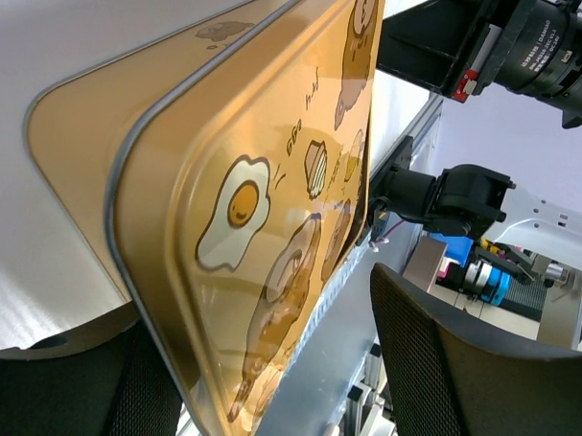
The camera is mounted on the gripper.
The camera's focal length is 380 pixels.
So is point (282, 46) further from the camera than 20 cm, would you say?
No.
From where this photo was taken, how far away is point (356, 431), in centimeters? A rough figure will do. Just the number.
91
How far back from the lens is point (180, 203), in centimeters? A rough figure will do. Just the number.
7
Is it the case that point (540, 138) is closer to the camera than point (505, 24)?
No.
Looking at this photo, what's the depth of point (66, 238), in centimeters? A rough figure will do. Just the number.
15
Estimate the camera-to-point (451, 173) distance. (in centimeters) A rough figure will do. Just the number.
48
